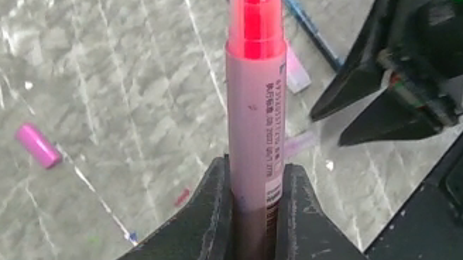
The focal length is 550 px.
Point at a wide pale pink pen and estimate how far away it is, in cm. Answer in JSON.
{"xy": [254, 48], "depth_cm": 9.4}
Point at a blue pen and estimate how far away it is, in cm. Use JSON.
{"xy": [323, 48], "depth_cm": 51.8}
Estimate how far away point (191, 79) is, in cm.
44.1
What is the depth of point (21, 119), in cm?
36.4
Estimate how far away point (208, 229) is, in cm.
9.4
